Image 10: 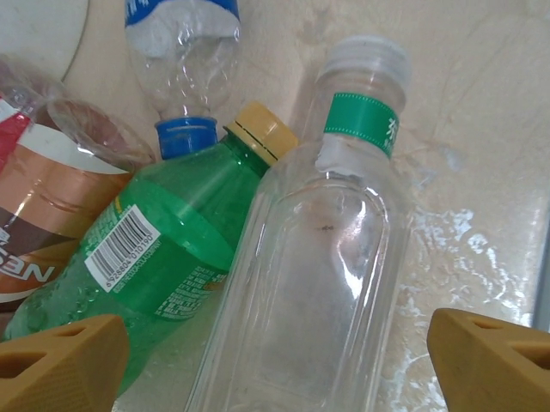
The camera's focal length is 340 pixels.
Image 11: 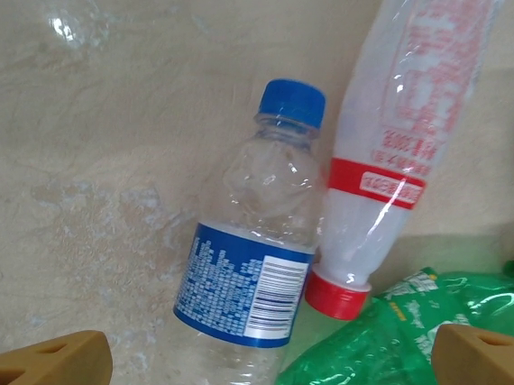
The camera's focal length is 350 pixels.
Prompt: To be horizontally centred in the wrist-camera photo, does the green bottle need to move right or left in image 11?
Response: left

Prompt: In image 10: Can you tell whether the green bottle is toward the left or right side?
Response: left

